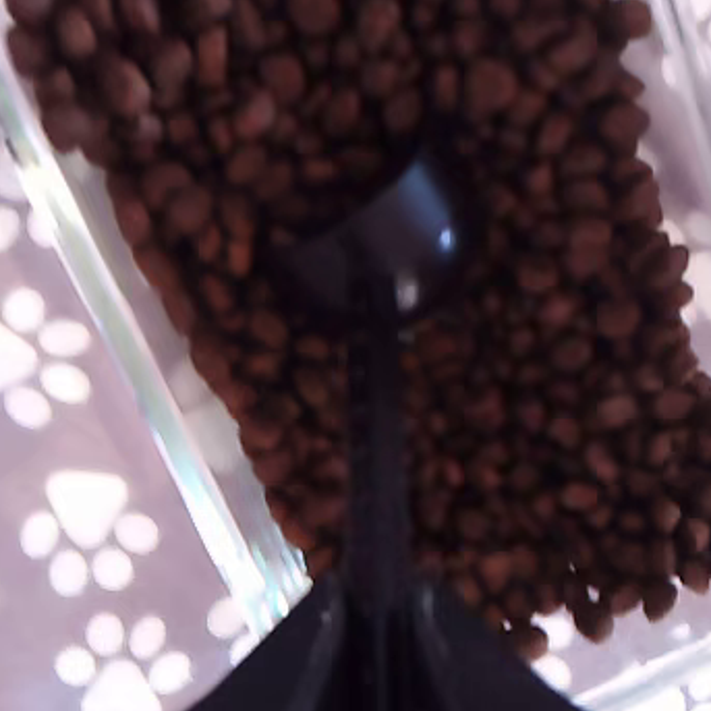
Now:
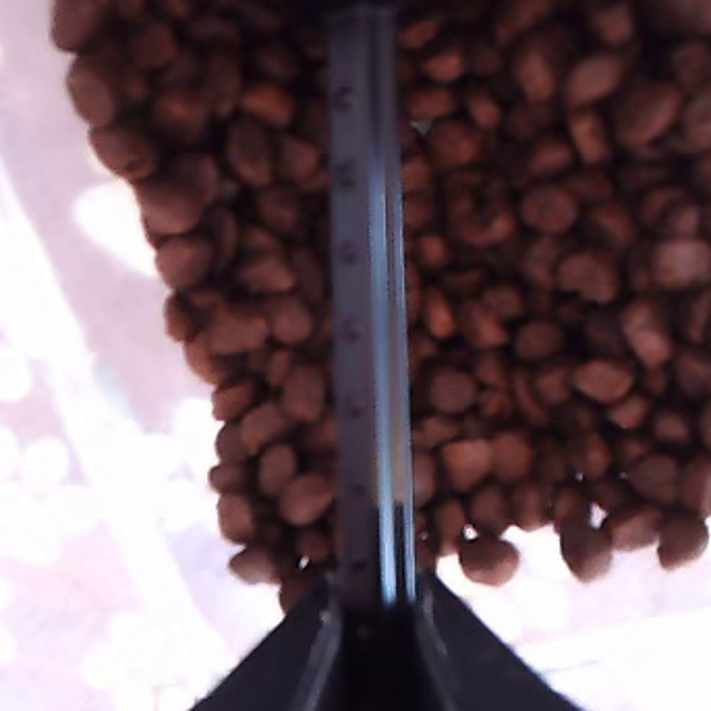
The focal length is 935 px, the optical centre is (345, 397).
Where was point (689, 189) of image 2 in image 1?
[612, 362]
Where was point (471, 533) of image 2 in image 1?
[508, 625]
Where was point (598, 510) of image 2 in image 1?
[592, 591]
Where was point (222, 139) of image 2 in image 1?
[291, 379]
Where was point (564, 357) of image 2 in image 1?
[547, 486]
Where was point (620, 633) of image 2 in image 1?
[611, 685]
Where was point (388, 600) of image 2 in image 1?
moved
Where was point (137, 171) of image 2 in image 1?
[243, 408]
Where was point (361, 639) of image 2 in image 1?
moved
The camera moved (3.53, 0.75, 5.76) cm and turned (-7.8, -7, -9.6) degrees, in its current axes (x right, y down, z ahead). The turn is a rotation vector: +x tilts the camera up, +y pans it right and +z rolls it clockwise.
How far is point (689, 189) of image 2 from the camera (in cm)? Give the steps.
Match in image 1: (612, 362)
Lens distortion: small
Without the rotation = (612, 362) rotated by (7.8, 7, 9.6) degrees = (757, 287)
Shift in y = 287 - 189 = 98 px
Pixels from centre = 287 - 397 = -110 px
Depth = (focal length * move down - pixels from centre * move ahead) / shift = (935 * 0.75 - (-110) * 5.76) / 98 = (701.25 - (-633.6)) / 98 = 1334.85 / 98 = 13.6 cm
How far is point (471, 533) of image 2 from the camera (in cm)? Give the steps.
Match in image 1: (508, 625)
Lens distortion: small
Without the rotation = (508, 625) rotated by (7.8, 7, 9.6) degrees = (592, 532)
Shift in x = 592 - 471 = 121 px
Pixels from centre = 592 - 345 = 247 px
Depth = (focal length * move right - pixels from centre * move ahead) / shift = (935 * 3.53 - 247 * 5.76) / 121 = (3300.55 - 1422.72) / 121 = 1877.83 / 121 = 15.5 cm
